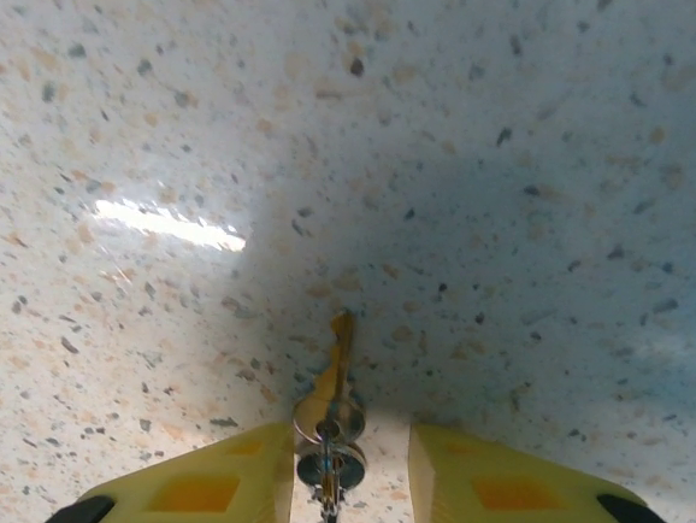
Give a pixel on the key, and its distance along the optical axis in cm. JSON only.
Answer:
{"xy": [334, 399], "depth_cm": 8.6}

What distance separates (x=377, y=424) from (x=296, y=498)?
3.0 cm

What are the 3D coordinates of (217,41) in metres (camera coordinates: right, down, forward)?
(-0.018, -0.030, 0.064)

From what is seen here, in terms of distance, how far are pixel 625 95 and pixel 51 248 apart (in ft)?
0.303

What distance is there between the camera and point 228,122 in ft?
0.225

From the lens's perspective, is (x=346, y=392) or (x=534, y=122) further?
(x=346, y=392)

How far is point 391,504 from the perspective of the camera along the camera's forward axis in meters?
0.100

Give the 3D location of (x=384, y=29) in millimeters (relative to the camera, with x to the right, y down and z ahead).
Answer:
(5, -30, 61)

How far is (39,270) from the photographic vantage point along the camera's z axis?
3.31 inches

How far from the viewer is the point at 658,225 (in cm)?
6.7

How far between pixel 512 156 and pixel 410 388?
0.145 ft

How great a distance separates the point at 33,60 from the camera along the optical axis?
2.67 inches

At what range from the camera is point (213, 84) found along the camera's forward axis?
66 millimetres

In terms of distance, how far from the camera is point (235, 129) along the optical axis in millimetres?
69

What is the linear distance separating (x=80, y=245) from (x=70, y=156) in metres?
0.016

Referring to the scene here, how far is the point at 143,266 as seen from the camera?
0.265 feet
